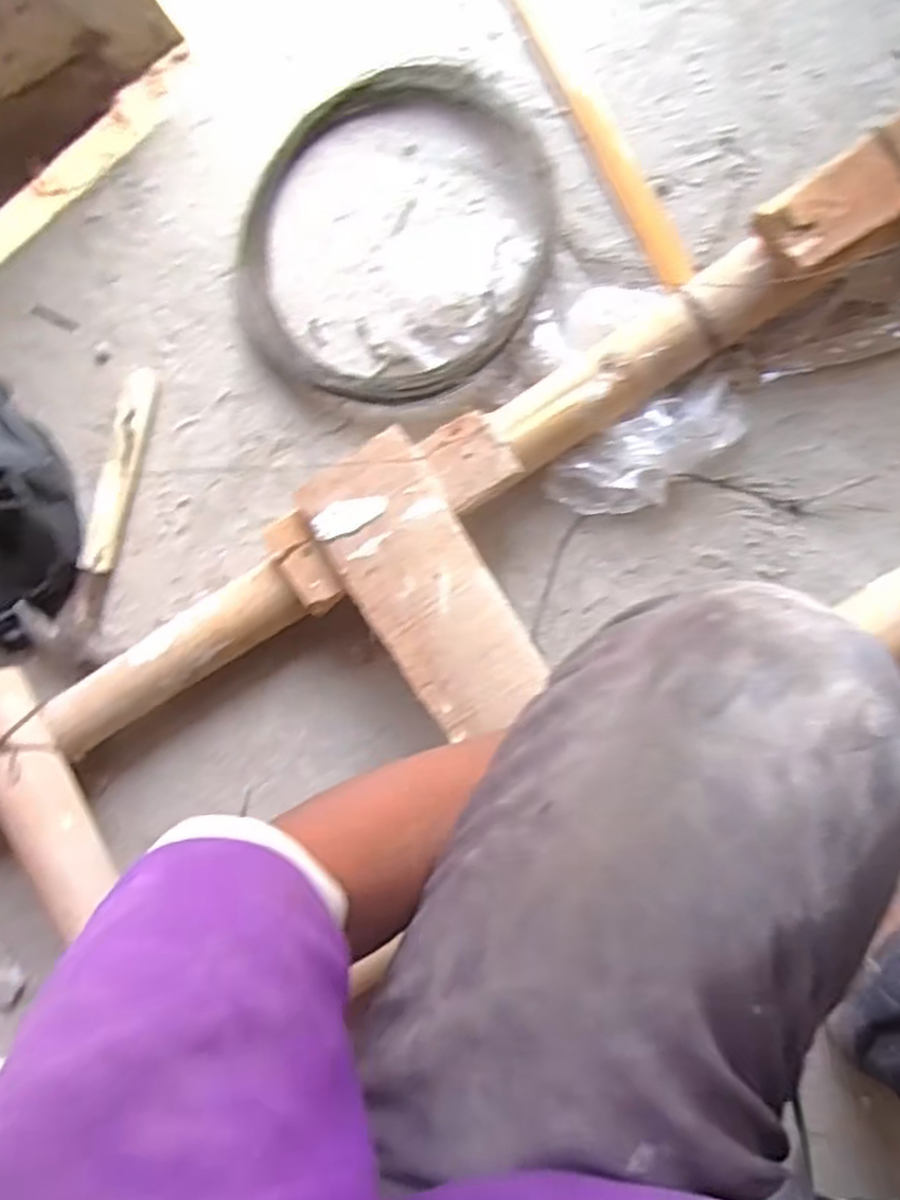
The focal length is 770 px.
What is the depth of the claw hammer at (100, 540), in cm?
72.5
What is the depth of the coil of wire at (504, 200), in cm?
66.9
